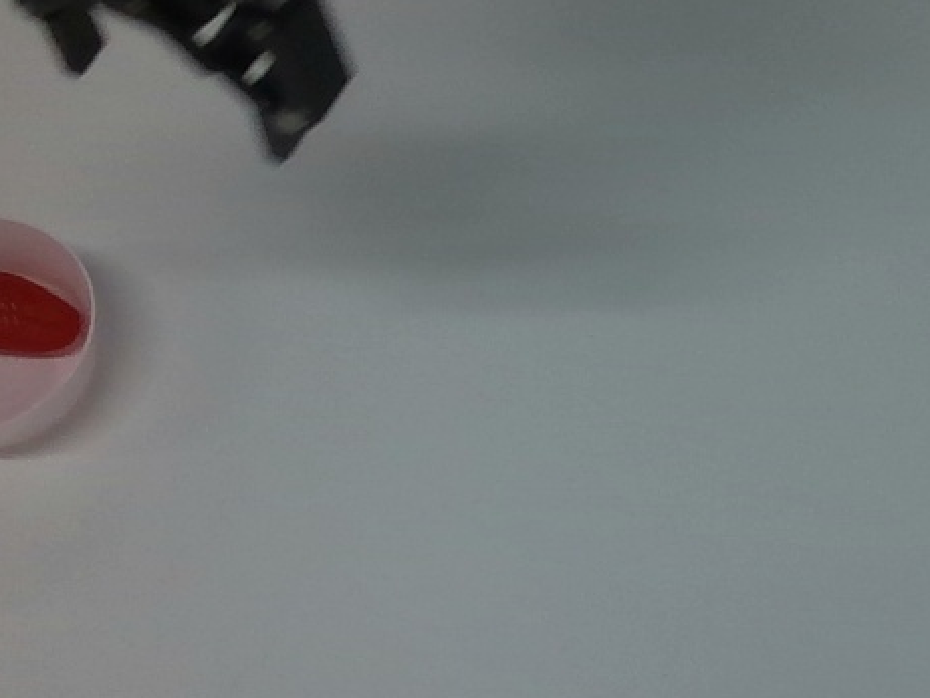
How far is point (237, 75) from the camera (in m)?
0.653
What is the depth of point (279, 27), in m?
0.615
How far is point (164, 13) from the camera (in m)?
0.632
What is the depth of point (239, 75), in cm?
65.3
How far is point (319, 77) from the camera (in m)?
0.659
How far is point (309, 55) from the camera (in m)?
0.638
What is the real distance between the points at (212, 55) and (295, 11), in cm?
4.3
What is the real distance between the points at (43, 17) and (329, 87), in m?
0.123
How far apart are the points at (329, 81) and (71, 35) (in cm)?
12.0
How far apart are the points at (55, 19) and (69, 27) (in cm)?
1.0
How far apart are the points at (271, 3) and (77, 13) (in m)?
0.130
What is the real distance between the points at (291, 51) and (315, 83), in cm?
3.2
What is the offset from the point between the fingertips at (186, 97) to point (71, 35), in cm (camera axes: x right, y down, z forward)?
-4.1, -2.2, -1.4
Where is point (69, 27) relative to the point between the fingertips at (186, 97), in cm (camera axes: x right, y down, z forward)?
-4.0, -2.5, -1.8
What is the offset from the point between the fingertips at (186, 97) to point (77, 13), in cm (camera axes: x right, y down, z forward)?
-3.7, -3.0, -1.7
